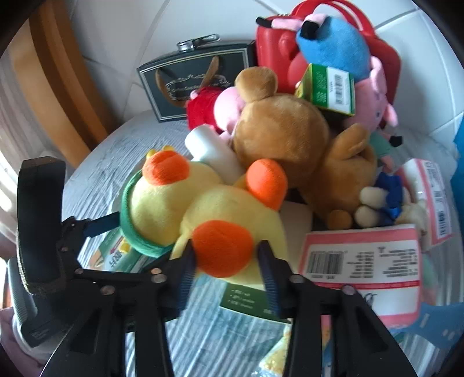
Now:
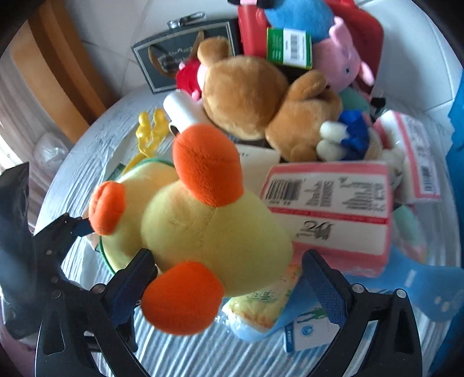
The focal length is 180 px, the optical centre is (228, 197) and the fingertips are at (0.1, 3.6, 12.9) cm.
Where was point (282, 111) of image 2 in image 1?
[324, 169]
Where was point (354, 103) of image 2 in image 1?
[381, 148]
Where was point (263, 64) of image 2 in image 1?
[312, 111]
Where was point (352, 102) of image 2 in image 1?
[379, 147]
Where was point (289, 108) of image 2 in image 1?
[333, 166]
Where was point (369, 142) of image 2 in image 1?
[402, 205]
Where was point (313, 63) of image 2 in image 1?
[355, 110]
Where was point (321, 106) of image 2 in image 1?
[362, 167]
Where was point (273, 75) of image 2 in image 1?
[321, 125]
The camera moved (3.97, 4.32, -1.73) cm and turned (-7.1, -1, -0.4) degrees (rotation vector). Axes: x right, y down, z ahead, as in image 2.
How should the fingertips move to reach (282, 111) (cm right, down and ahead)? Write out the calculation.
Same point in image 1: (324, 169)
Lens distortion: too large to triangulate
Depth by eye ≈ 15.5 cm
Right of the camera ≈ 5.2 cm
Down from the camera ≈ -8.4 cm
From the fingertips = (right, down, depth) − fingertips = (5.2, -8.4, 15.5) − (0.1, 3.6, 12.9) = (5.1, -12.0, 2.6) cm
Between the fingers? no
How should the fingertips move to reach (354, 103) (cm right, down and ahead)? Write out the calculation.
Same point in image 1: (381, 148)
Lens distortion: too large to triangulate
Depth by eye ≈ 18.0 cm
Right of the camera ≈ 17.8 cm
Down from the camera ≈ -13.2 cm
From the fingertips = (right, down, depth) − fingertips = (17.8, -13.2, 18.0) − (0.1, 3.6, 12.9) = (17.7, -16.8, 5.1) cm
Between the fingers? no
